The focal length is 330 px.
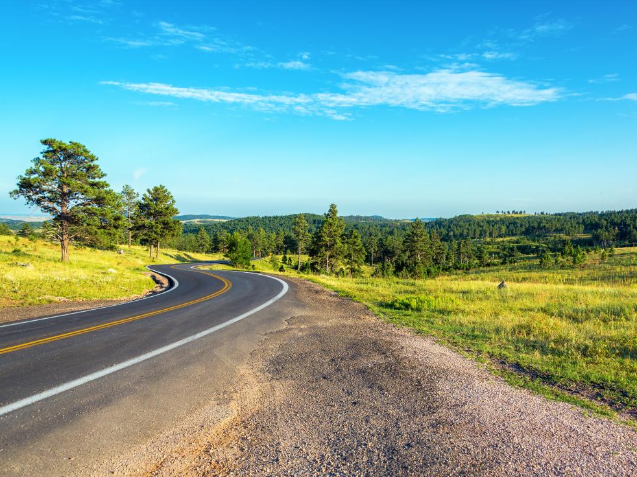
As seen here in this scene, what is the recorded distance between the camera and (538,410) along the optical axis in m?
4.78

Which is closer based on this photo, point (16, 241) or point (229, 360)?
point (229, 360)

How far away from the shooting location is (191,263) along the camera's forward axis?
5778 centimetres

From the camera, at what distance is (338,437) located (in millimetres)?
4100

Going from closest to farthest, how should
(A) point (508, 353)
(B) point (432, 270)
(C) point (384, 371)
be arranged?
(C) point (384, 371), (A) point (508, 353), (B) point (432, 270)

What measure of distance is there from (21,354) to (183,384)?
400cm

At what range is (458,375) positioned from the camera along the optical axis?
20.4 ft

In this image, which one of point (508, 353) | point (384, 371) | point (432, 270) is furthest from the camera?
point (432, 270)

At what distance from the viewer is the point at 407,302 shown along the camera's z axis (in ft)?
47.7

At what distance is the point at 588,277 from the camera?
120ft

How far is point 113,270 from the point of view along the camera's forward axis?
2544 cm

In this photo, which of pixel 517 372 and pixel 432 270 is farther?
pixel 432 270

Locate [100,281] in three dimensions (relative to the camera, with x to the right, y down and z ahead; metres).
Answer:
(-13.01, 2.60, 19.72)

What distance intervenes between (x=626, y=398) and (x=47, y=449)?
27.1 ft

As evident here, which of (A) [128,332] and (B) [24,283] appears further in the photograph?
(B) [24,283]

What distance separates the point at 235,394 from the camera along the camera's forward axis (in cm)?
539

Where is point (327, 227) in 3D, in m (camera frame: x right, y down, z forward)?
(1.64, -1.86, 55.89)

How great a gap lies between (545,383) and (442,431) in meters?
3.05

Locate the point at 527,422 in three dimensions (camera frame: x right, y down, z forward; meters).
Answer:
(2.86, 2.53, 4.41)

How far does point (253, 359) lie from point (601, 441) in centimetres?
586

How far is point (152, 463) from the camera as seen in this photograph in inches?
141

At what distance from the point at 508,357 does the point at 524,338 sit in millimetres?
2288

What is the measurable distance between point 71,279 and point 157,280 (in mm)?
9169
